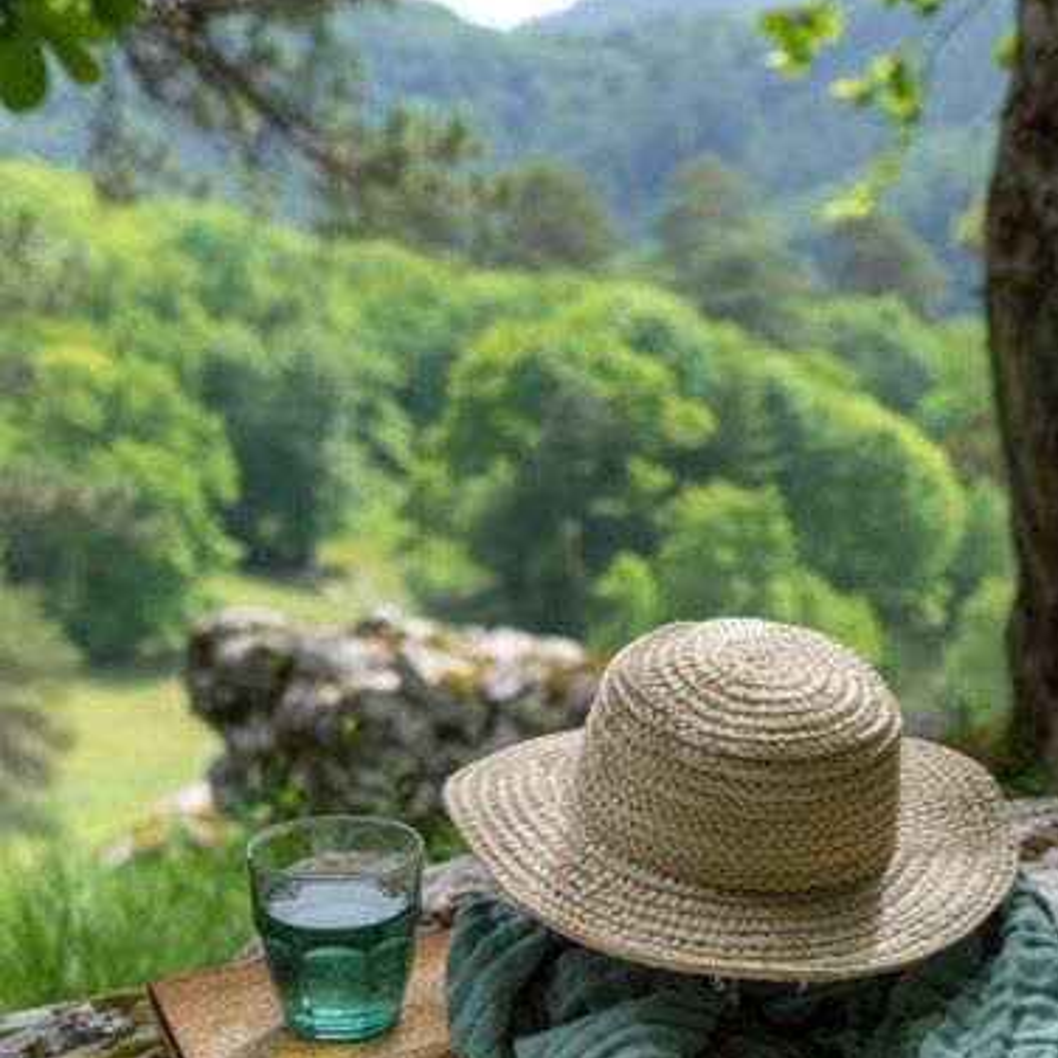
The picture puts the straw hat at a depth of 1.26 m.
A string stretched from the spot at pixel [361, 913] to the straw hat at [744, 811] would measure 0.20 m.
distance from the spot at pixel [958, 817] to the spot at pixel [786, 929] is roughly 0.16 m
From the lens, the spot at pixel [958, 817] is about 1.39 m away.
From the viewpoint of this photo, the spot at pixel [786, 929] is 1.27 m away.
